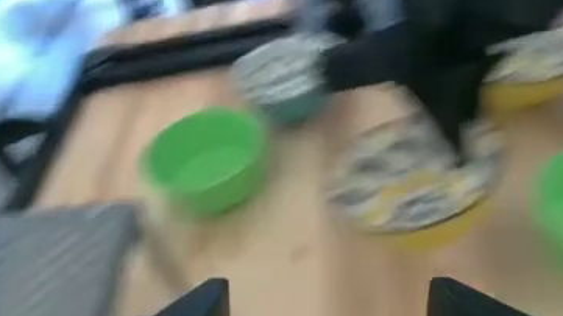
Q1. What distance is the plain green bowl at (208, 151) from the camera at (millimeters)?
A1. 535mm

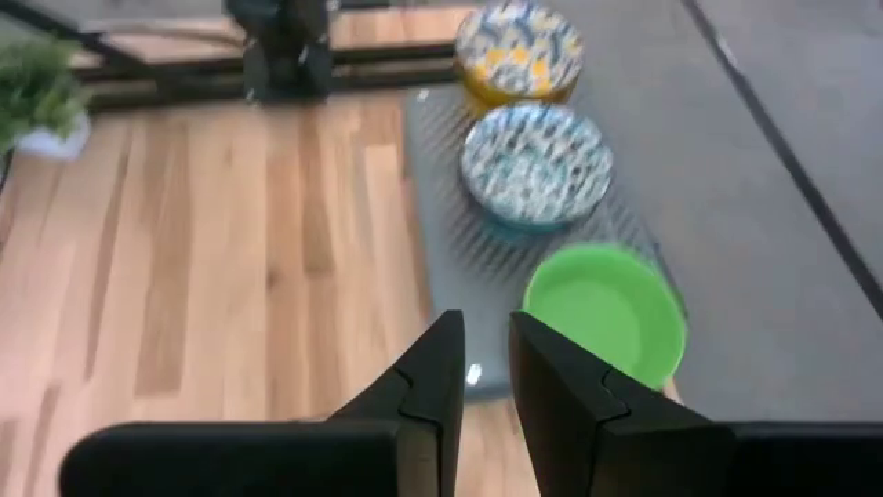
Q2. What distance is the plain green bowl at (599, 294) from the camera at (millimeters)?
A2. 390mm

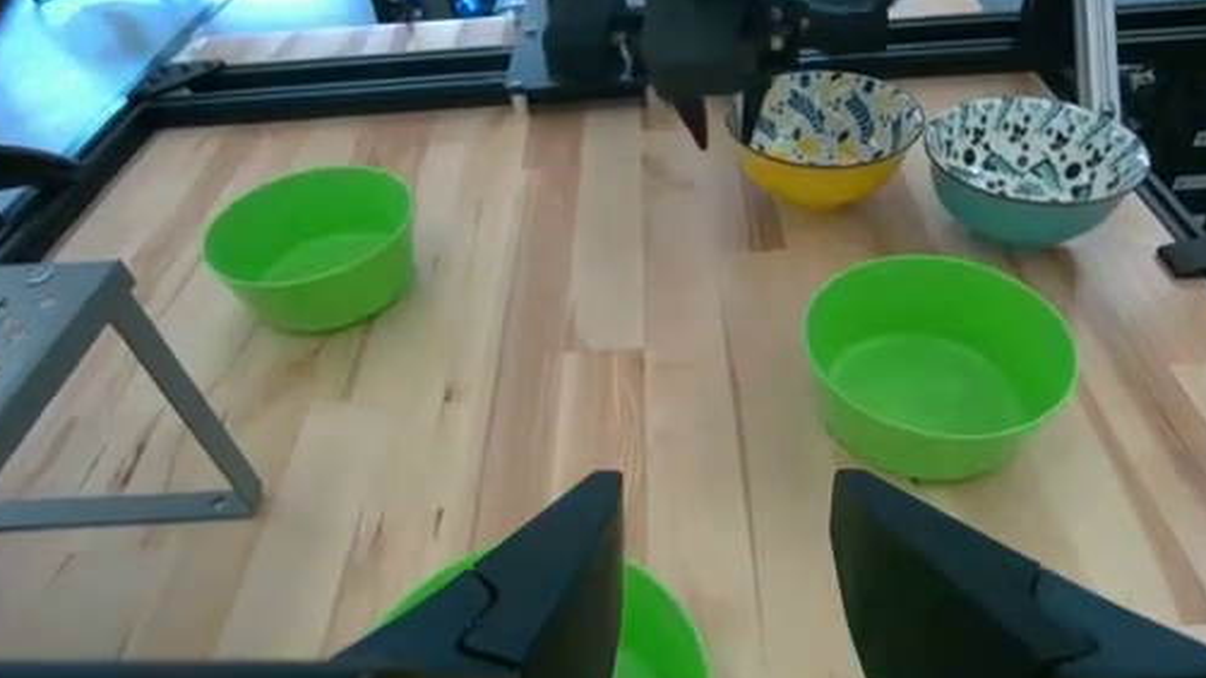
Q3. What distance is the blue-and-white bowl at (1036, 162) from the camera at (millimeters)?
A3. 486mm

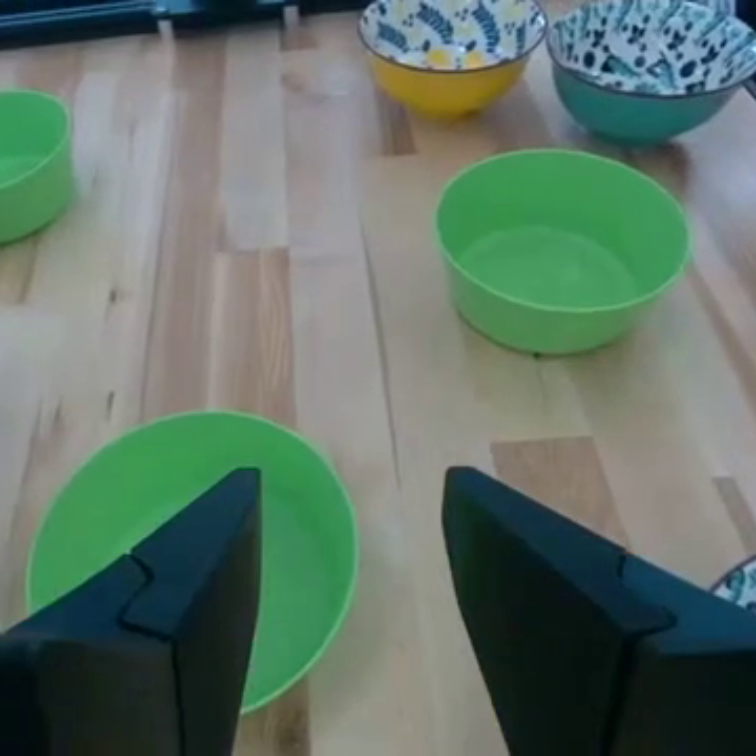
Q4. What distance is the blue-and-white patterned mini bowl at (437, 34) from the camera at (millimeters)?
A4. 492mm

